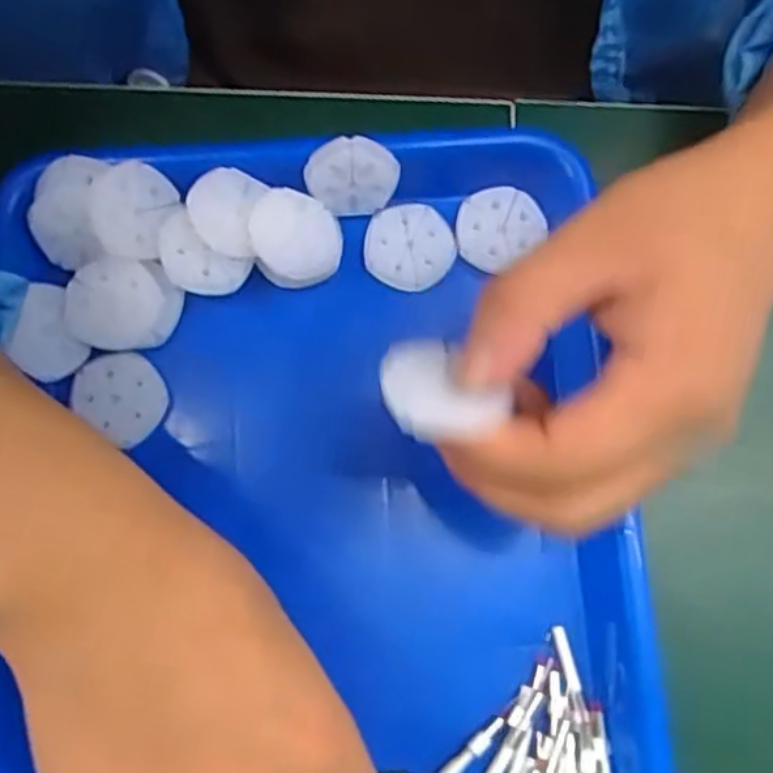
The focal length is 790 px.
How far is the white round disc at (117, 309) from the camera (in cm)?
32.5
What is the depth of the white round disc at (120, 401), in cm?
32.5
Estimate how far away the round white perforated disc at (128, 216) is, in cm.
32.0
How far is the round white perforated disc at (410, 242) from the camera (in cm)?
33.5
